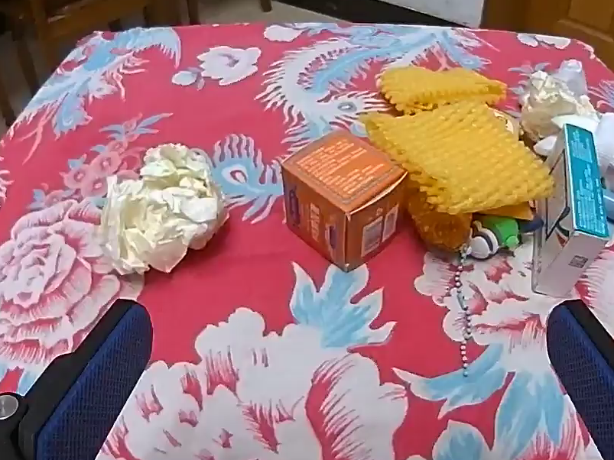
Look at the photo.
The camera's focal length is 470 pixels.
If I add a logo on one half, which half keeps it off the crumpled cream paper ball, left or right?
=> right
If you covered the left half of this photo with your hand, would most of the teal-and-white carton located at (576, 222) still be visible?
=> yes
